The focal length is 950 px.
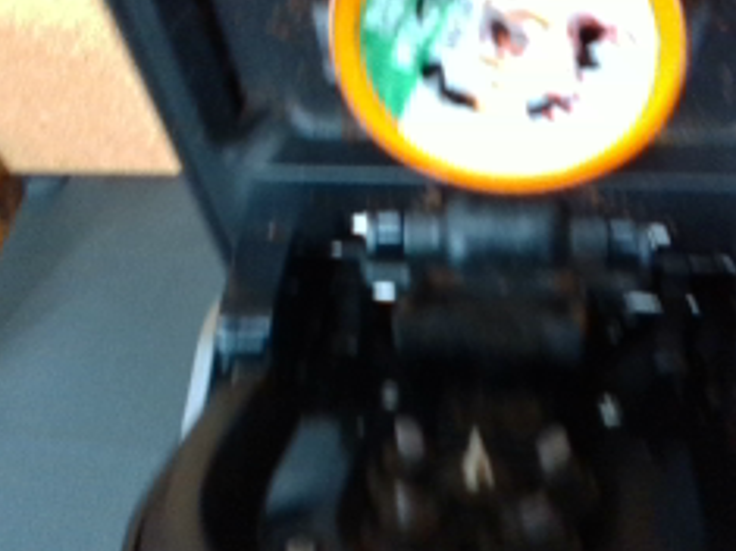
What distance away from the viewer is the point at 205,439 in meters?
0.16

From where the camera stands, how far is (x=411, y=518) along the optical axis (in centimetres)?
14.0

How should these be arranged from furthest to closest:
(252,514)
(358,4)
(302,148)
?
(302,148) > (252,514) > (358,4)

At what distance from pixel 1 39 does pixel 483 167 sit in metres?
0.46

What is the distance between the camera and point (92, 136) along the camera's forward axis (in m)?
0.59

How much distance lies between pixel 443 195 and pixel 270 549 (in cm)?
7.0

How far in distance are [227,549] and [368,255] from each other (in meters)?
0.07

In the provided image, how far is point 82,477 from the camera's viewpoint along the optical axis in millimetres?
482

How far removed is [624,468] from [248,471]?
0.202ft

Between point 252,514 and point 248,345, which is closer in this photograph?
point 252,514

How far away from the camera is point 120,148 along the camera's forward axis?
23.56 inches

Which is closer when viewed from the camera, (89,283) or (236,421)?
(236,421)

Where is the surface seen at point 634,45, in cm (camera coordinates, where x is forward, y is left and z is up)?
(12.8, -3.6, 3.1)

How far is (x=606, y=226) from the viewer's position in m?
0.17

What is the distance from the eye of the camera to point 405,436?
152 millimetres

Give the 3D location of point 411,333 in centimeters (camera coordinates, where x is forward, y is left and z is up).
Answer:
(16.4, -0.8, -1.0)

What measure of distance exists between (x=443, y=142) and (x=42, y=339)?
449 mm

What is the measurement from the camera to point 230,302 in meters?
0.19

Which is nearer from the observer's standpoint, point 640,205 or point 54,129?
point 640,205

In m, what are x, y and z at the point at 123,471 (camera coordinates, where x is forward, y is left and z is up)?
(0.479, 0.121, -0.097)

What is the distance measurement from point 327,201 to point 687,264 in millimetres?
69

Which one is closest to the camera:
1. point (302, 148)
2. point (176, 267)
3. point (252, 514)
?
point (252, 514)

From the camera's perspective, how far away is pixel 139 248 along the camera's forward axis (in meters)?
0.58
